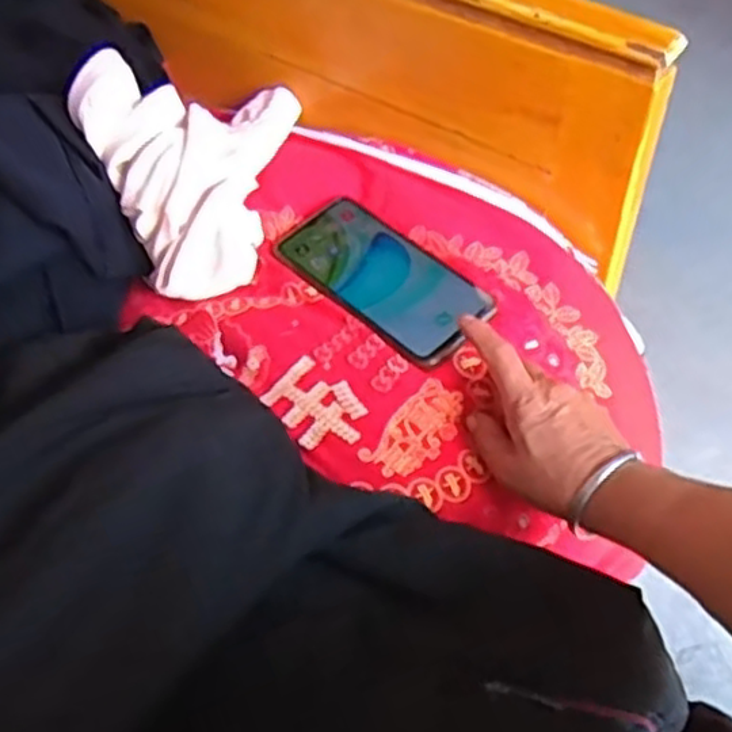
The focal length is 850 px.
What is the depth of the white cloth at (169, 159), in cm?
63.9
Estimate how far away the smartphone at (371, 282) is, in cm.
60.5
